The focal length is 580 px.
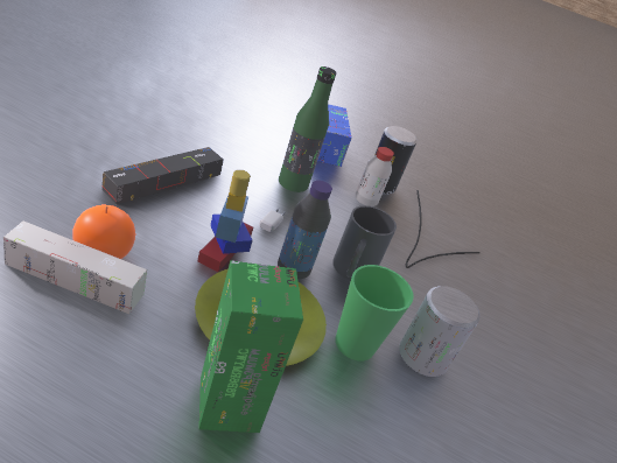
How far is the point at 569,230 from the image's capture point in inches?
49.29

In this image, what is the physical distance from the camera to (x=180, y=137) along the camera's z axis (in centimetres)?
112.4

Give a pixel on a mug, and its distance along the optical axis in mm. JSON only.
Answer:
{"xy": [364, 240], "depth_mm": 870}

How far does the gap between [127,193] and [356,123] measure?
64.7 centimetres

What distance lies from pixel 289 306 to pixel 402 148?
0.609 m

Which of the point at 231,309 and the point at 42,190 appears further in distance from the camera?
the point at 42,190

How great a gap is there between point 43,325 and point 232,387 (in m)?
0.265

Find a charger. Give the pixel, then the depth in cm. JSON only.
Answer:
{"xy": [271, 221], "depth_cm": 96.4}

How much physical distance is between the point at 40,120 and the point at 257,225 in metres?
0.450

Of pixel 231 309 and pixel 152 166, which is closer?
pixel 231 309

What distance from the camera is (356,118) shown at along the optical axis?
4.608ft

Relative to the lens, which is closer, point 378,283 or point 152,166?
point 378,283

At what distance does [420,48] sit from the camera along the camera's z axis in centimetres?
197.3

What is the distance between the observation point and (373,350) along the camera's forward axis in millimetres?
790

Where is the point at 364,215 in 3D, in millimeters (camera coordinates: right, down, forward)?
(89, -26, 933)

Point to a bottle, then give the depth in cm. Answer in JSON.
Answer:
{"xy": [374, 177], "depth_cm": 107.5}

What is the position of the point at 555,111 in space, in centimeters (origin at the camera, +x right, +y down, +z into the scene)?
(77.0, -37.5, 183.1)

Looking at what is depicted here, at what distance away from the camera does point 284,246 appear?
0.882 m

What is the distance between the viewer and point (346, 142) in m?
1.168

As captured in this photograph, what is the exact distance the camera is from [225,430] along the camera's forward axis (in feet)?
2.167
